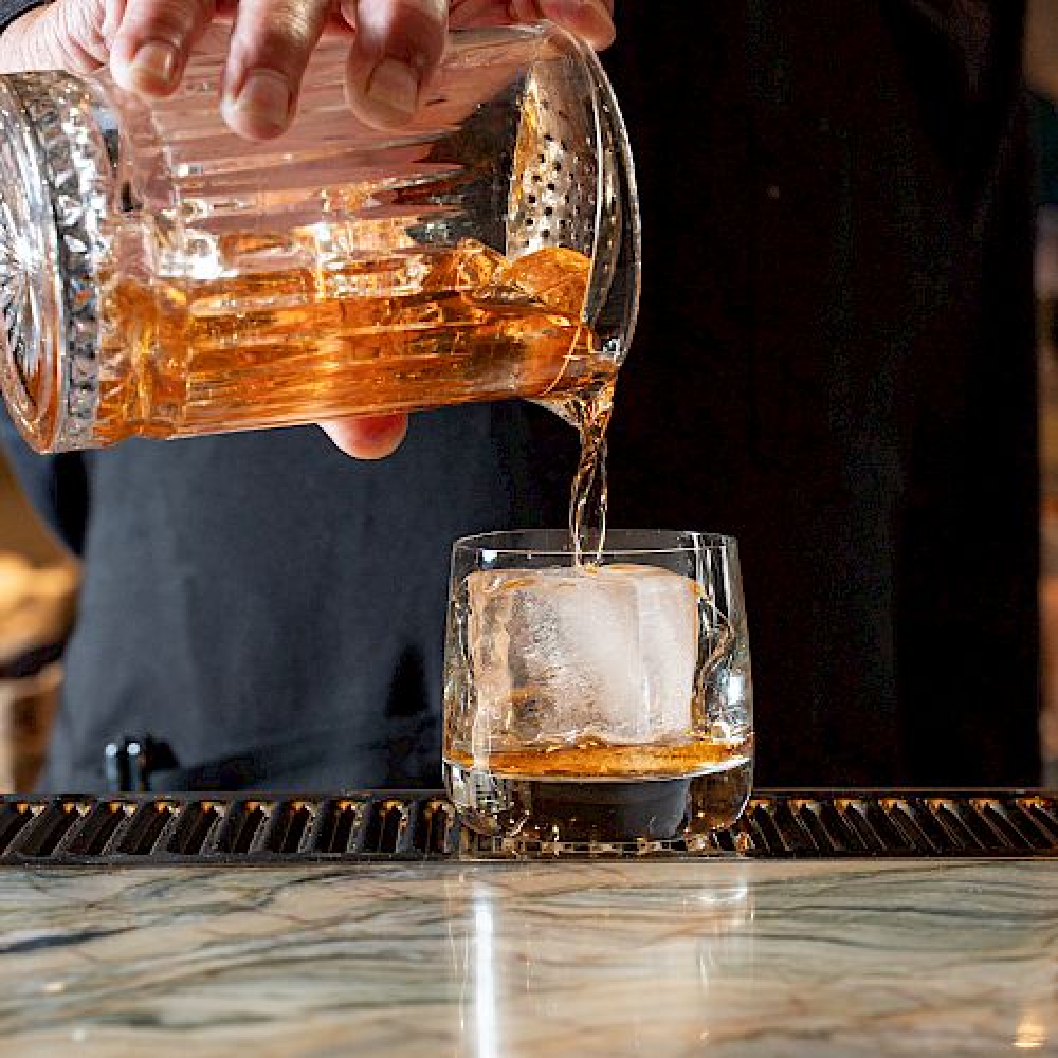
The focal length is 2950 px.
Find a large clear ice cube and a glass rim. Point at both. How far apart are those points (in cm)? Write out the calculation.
Large clear ice cube: at (582, 654), depth ≈ 81.3 cm
Glass rim: at (610, 549), depth ≈ 88.3 cm
Offset in the image plane ≈ 3.0 cm
Depth offset = 88.3 - 81.3 = 7.0 cm
Straight-line distance = √(offset in the image plane² + depth offset²) = √(3.0² + 7.0²) = 7.6 cm
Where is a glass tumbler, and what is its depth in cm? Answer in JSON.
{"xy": [597, 688], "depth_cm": 81.2}
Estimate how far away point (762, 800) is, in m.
0.89
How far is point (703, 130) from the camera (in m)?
1.11
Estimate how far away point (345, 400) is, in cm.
81.4
